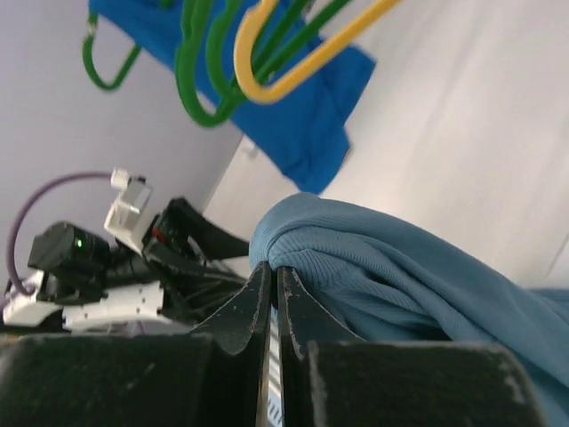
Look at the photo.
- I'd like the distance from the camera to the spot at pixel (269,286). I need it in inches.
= 4.4
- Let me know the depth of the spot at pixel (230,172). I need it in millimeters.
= 870
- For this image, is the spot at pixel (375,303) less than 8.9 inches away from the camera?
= Yep.
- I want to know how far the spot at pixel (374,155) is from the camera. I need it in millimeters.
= 623
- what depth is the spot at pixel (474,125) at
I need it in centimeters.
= 52.9
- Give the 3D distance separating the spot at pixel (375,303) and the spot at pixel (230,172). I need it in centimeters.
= 75.0
